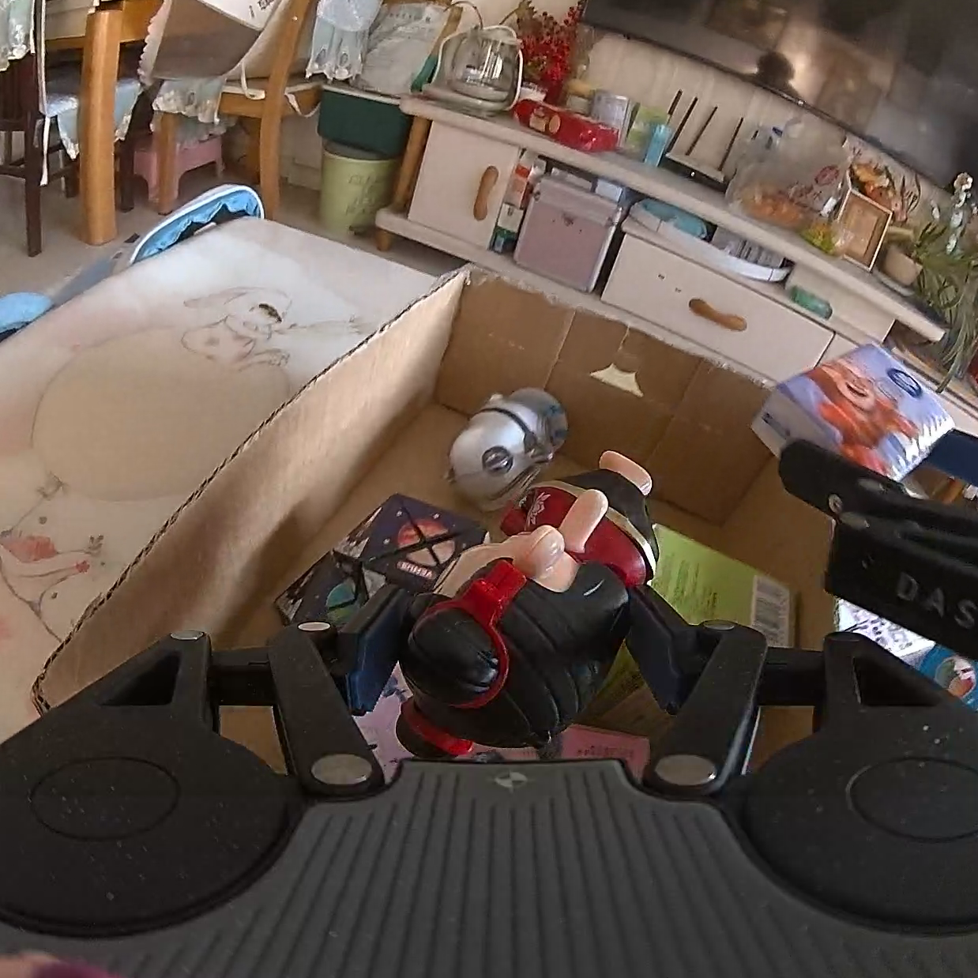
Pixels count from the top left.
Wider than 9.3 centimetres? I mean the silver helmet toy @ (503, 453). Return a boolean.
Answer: False
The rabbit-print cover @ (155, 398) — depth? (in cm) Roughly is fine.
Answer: 29
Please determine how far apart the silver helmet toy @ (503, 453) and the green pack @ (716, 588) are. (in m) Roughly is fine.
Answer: 0.12
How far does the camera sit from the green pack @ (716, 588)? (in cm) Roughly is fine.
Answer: 19
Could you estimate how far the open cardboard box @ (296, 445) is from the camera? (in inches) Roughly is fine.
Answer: 8
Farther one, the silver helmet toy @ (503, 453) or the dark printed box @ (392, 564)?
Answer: silver helmet toy
